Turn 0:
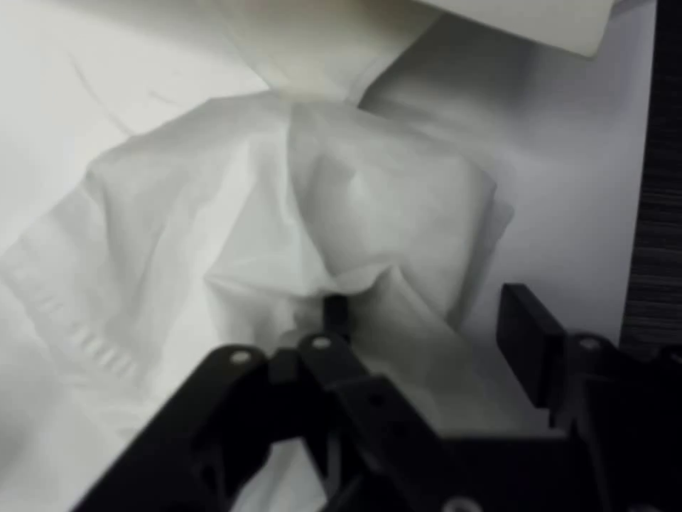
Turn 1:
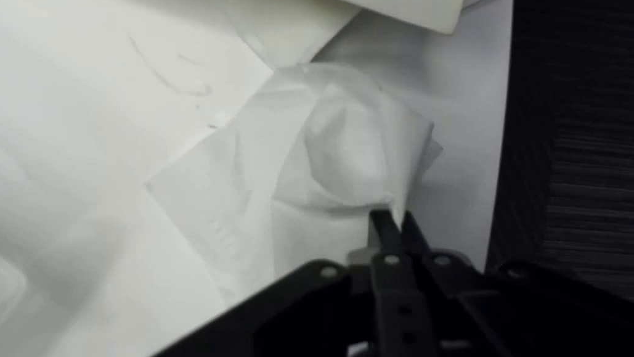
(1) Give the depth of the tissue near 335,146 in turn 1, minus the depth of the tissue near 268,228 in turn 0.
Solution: 33 millimeters.
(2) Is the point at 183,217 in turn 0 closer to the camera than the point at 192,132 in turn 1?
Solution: Yep.
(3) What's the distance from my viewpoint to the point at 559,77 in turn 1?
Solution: 1026 millimeters.
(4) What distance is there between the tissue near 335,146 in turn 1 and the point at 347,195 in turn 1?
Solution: 19 millimeters.
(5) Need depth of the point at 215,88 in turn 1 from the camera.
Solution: 209 millimeters.
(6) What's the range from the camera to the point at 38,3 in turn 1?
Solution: 197 millimeters.
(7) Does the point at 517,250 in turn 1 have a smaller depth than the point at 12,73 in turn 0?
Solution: Nope.
